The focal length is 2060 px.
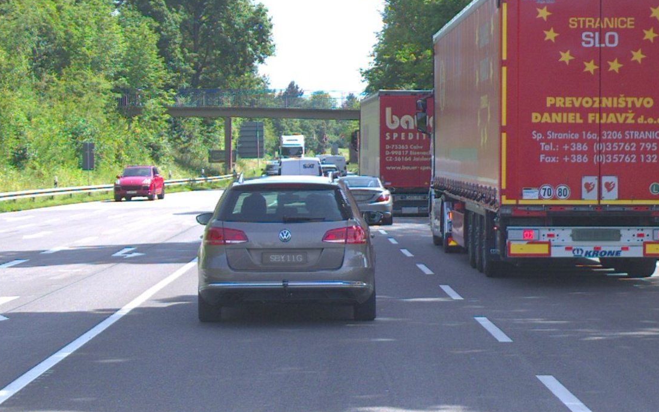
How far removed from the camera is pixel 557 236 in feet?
84.3

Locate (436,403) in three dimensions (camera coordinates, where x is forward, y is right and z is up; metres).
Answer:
(13.38, 0.70, -1.27)

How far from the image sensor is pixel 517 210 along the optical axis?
26161mm

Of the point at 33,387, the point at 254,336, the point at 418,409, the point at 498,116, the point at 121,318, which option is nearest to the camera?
the point at 418,409

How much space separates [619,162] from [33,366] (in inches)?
453

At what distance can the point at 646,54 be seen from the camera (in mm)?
25625

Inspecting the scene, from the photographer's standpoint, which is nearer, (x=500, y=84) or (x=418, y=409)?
(x=418, y=409)

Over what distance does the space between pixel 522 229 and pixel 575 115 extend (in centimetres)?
157

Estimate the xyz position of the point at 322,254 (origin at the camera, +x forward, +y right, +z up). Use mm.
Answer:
(19131, -61, -449)

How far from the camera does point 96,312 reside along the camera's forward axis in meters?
22.2

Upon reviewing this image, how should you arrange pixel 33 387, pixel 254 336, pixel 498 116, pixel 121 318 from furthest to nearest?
pixel 498 116
pixel 121 318
pixel 254 336
pixel 33 387

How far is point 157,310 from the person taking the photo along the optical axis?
73.0ft

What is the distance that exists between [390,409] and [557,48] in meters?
13.1

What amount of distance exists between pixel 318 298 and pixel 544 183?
7174 mm

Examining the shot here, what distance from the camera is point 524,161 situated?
1012 inches

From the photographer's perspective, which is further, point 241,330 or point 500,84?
point 500,84

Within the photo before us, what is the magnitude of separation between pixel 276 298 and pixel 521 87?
23.4 ft

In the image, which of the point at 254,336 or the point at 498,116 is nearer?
the point at 254,336

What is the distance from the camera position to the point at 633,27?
25604mm

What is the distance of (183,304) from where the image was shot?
76.6 ft

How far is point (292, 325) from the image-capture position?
19.9 metres

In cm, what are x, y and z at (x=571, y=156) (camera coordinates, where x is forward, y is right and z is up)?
(2566, 302, 61)

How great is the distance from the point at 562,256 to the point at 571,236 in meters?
0.31
